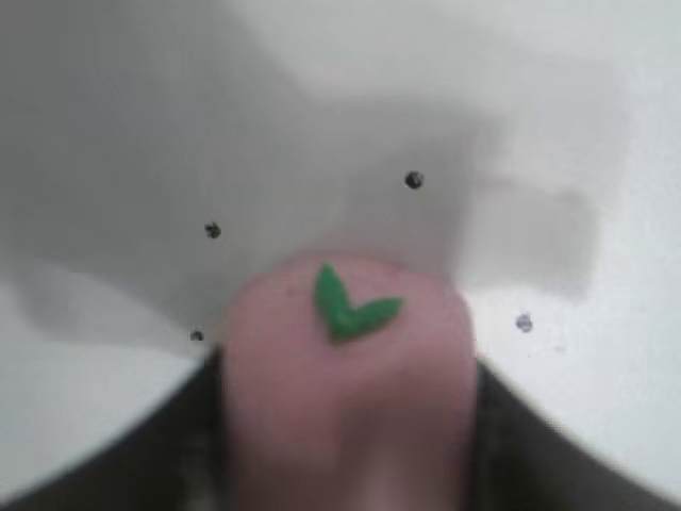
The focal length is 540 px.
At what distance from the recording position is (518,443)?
0.267 ft

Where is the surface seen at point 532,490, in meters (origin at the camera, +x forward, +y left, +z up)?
(0.071, -0.024, -0.032)

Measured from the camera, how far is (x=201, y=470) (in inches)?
3.23

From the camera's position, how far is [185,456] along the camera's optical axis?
7.7 centimetres

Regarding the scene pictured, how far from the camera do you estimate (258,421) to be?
0.335ft

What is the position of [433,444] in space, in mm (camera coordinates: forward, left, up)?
(103, -17, -38)

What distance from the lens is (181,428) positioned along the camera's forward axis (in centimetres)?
8.3

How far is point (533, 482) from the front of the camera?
72 millimetres

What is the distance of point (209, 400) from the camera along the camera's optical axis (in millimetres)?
93

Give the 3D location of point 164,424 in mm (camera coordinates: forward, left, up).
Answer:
(84, 28, -28)

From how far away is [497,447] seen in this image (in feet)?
0.273

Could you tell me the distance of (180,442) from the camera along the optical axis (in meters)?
0.079
